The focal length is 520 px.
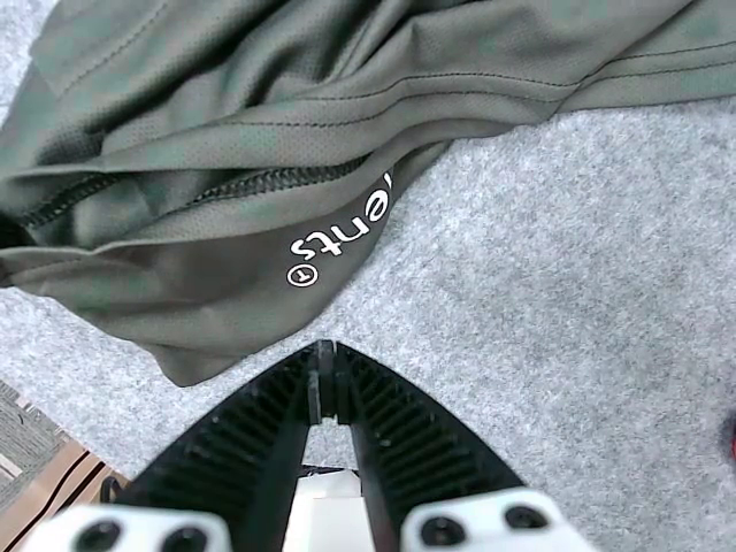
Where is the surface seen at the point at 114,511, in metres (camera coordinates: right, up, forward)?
(-0.034, -0.034, 0.075)

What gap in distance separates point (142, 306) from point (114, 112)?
6.8cm

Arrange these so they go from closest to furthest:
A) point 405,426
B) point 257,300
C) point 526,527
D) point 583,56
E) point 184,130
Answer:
point 526,527
point 405,426
point 184,130
point 583,56
point 257,300

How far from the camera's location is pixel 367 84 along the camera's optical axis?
0.469 feet

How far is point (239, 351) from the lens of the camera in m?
0.226

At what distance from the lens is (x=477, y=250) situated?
22.6 centimetres

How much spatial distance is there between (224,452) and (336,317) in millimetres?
144

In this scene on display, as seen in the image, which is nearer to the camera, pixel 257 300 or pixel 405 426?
pixel 405 426

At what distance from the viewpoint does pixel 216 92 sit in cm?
14.3

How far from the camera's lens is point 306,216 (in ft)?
0.499

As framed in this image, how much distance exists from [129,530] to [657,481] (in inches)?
10.74

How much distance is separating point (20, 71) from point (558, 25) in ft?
0.650

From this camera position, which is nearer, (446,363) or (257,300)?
(257,300)

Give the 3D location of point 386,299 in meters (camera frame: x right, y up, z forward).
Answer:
(0.014, -0.013, 0.232)

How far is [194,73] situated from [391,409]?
0.339 ft

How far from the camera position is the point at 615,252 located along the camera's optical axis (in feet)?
0.744

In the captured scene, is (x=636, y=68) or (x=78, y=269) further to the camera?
(x=636, y=68)

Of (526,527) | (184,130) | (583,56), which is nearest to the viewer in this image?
(526,527)

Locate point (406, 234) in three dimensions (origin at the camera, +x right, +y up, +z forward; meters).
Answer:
(0.022, 0.015, 0.224)

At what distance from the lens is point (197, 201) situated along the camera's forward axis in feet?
0.477

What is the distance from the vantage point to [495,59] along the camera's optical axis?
17.3 centimetres

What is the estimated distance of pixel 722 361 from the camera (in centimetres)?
24.3

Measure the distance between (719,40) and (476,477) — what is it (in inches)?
7.84
